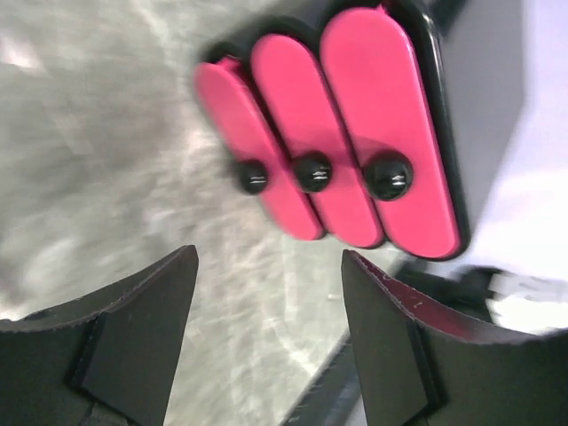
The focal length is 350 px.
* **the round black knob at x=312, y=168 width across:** 2.4 cm.
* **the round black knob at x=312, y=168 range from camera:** 23.5 cm.
